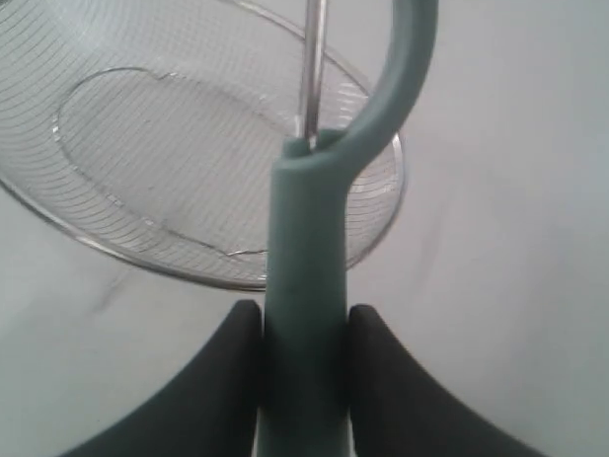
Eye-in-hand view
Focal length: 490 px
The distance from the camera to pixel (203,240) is 34.2 centimeters.
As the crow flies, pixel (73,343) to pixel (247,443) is 27.7 centimeters.
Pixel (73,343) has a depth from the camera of 30.4 centimeters.
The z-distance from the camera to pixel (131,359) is 30.4 centimeters.
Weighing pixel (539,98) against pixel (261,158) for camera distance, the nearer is pixel (261,158).
